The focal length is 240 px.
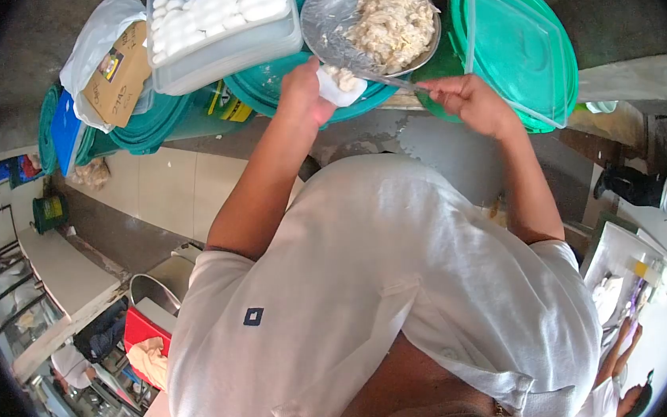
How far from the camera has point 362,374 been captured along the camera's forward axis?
0.393ft

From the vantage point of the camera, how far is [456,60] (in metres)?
0.401

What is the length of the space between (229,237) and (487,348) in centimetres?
31.0

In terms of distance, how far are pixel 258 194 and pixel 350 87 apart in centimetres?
21.3

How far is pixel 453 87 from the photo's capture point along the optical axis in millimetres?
268

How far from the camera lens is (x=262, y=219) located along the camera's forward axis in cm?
30.5

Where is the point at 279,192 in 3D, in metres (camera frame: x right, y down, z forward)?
(-0.071, -0.021, 0.312)

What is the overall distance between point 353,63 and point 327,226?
325 millimetres

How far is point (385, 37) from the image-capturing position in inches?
13.34

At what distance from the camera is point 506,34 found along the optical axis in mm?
347

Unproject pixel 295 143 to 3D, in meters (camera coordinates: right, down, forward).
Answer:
(-0.049, -0.083, 0.303)

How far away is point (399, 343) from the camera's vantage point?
14.9 centimetres

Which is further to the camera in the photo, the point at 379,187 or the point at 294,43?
the point at 294,43

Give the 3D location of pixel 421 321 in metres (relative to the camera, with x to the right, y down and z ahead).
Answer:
(0.062, 0.082, 0.153)

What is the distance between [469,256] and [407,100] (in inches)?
34.71

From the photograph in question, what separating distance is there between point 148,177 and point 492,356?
208.6 cm

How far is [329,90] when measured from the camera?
34.6cm

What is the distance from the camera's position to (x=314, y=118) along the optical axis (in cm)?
30.6

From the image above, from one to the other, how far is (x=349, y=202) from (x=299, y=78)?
0.572 ft
